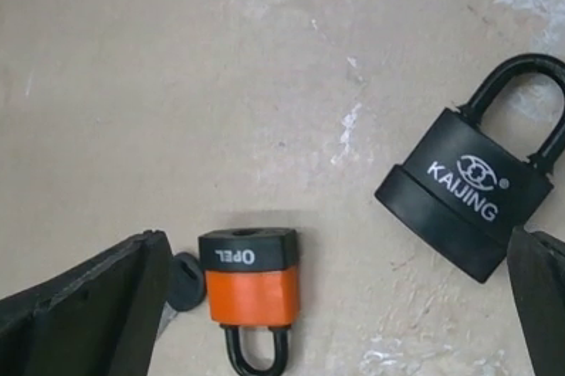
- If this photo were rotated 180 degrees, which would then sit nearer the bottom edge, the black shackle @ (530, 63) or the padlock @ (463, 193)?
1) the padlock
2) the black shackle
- 2)
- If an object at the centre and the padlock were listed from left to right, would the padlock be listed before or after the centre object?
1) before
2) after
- 2)
